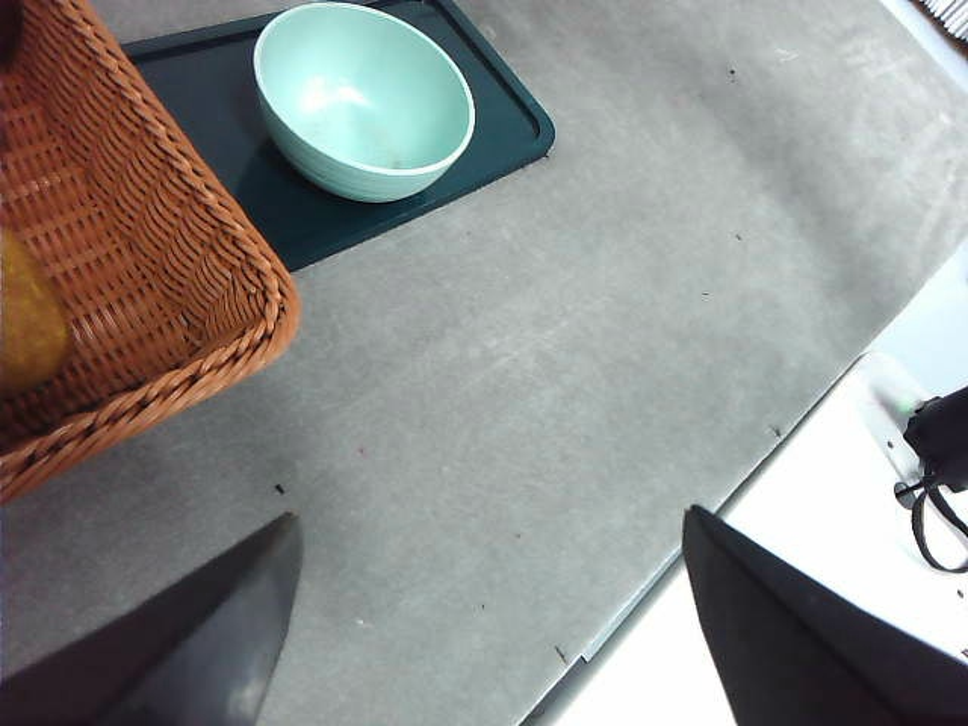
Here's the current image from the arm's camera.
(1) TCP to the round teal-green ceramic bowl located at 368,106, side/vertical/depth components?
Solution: Left: 3.2 inches / up: 2.8 inches / forward: 14.1 inches.
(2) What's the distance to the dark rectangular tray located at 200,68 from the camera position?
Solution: 16.1 inches.
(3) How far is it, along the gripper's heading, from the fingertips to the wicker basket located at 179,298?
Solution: 8.4 inches.
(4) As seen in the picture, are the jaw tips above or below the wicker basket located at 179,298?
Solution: Below.
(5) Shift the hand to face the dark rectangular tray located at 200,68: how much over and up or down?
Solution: Left: 6.9 inches / up: 3.6 inches.
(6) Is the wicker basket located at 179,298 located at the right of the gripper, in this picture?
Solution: No.
